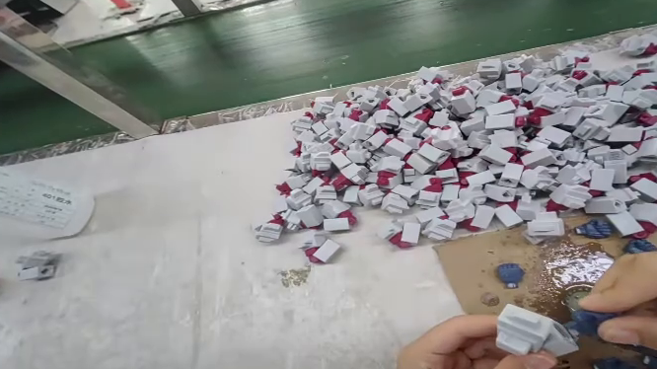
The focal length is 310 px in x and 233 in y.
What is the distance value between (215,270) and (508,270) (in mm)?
268

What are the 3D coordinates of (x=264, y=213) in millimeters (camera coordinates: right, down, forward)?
(-65, 43, 344)

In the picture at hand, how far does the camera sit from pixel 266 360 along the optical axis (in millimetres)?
252

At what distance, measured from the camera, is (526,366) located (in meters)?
0.13

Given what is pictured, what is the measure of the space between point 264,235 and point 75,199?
10.51 inches

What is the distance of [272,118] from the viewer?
43.7 cm

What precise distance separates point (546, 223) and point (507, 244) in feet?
0.14

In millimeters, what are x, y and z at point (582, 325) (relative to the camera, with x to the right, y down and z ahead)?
(119, 88, 127)

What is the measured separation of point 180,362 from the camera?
0.896 feet

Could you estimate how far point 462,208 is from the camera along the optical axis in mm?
248

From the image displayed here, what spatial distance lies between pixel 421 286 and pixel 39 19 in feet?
4.09

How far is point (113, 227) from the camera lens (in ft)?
1.30

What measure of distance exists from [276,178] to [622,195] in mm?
329

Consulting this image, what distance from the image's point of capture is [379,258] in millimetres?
275

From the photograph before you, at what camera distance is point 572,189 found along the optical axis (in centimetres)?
22.2

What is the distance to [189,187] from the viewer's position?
1.320 ft

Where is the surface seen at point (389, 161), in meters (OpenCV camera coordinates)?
(0.061, -0.028, 0.298)
